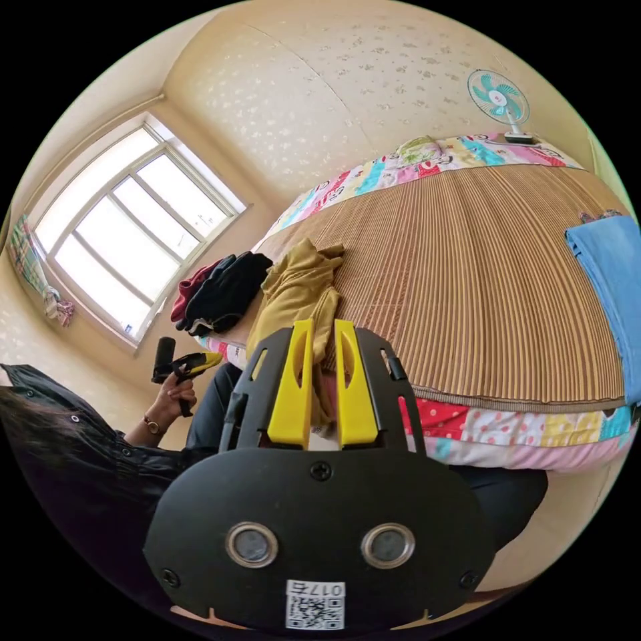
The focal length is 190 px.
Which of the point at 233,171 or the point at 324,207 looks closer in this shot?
the point at 324,207

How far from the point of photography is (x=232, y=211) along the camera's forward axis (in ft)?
6.62

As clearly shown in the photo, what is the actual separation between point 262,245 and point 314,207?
0.55 meters

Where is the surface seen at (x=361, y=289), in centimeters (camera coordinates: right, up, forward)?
(10.1, 9.2, 45.9)

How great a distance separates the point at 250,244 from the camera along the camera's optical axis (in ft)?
6.74

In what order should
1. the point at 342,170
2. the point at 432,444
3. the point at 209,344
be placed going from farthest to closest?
1. the point at 342,170
2. the point at 209,344
3. the point at 432,444

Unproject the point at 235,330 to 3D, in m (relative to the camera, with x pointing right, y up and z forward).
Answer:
(-0.368, -0.017, 0.752)

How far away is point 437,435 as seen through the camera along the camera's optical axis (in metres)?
0.21

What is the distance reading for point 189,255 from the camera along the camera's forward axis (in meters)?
1.81

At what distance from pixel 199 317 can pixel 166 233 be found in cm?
192.7

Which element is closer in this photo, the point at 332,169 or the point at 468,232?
the point at 468,232

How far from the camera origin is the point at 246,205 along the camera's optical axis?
1.97m

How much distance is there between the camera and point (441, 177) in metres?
0.55

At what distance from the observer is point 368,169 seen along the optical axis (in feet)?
3.80

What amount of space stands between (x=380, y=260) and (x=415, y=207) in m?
0.29

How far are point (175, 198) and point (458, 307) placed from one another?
9.800ft

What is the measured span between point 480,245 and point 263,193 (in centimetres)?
259.2

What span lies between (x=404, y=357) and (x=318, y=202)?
1408 mm

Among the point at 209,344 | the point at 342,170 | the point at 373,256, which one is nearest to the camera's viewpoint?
the point at 373,256

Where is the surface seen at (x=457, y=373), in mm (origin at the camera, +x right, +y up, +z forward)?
(203, -71, 230)

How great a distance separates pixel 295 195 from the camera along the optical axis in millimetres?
1933

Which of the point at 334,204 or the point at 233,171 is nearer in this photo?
the point at 334,204

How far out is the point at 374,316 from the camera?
1.265 ft
